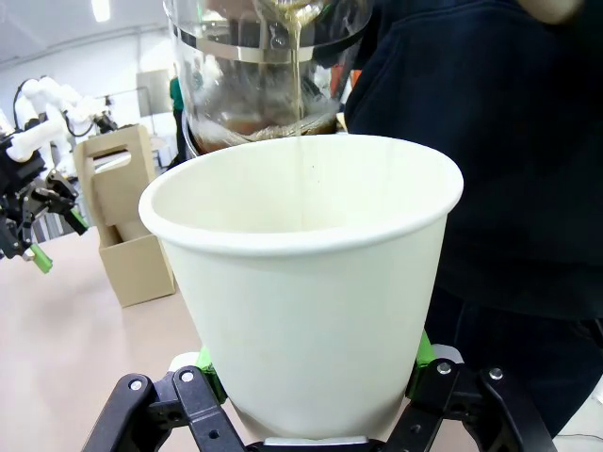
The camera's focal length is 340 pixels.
From where the camera sits, does the spot at (65,312) lie nearer than the spot at (57,48)?
=> yep
Say which is more distant from the camera: the spot at (165,56) or the spot at (153,170).
=> spot at (165,56)
What's the distance from my viewpoint to the spot at (110,343) in inches? Leave out the unit.
=> 13.9
Now determine: the spot at (93,191) or the spot at (6,249), which is farther from the camera?
=> spot at (93,191)
